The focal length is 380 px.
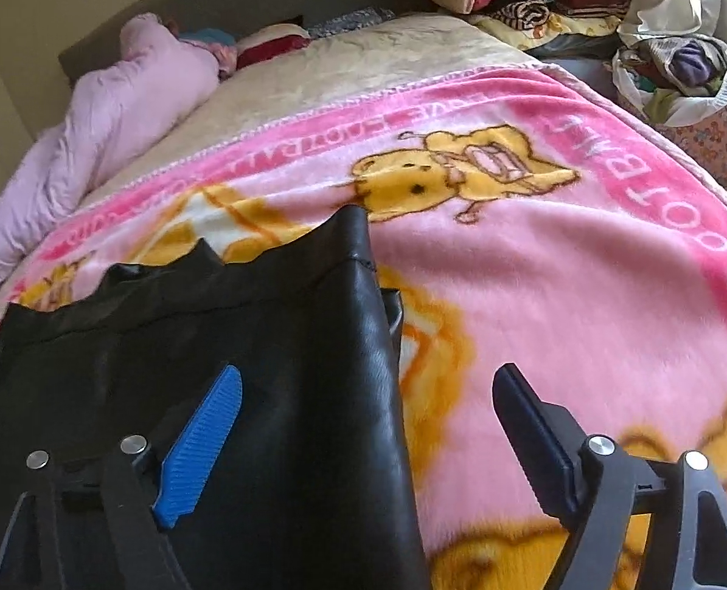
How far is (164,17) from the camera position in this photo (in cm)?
128.8

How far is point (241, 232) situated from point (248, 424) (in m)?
0.236

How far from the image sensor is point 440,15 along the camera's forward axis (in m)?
1.099

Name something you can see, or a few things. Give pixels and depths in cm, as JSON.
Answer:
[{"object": "garment", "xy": [188, 358], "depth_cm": 19.6}, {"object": "blanket", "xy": [583, 267], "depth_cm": 21.2}]

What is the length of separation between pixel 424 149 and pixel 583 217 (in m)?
0.201

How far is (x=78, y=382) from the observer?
0.688 feet

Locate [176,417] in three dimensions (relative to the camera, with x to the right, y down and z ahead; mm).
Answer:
(-49, 33, 85)

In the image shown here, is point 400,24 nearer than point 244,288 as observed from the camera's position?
No

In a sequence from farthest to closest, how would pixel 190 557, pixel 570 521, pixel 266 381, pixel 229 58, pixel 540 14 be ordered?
1. pixel 229 58
2. pixel 540 14
3. pixel 266 381
4. pixel 190 557
5. pixel 570 521

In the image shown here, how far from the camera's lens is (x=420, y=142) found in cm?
38.8

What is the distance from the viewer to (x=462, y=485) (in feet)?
0.504

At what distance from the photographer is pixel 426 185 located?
12.50 inches

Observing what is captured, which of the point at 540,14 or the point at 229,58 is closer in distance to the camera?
the point at 540,14

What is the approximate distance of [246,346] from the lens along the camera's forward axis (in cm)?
18.8

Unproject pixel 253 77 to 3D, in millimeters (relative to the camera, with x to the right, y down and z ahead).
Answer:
(-369, -714, 1048)

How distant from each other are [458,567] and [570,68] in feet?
4.823

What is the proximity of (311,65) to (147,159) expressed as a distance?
53.1 cm

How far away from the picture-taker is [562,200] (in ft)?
0.842
